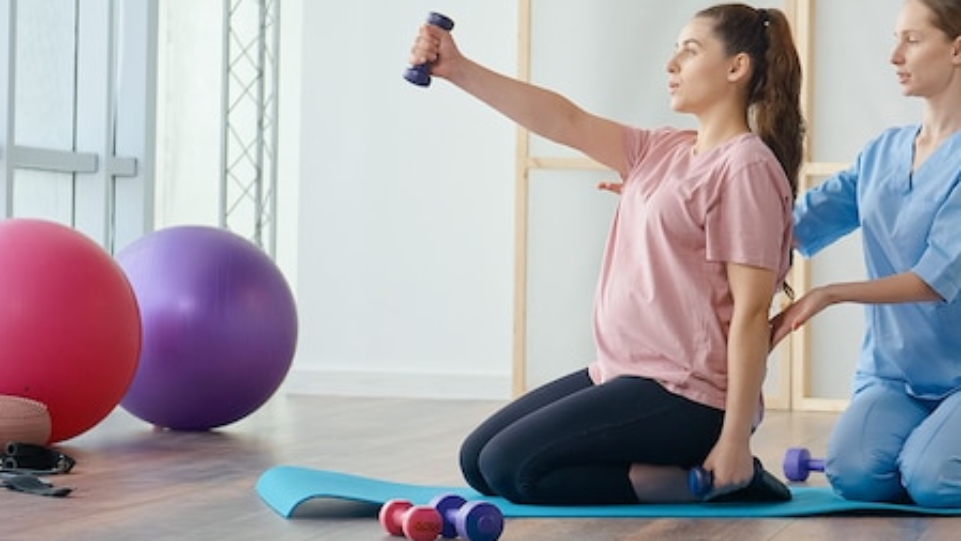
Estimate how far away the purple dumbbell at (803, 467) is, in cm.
390.8
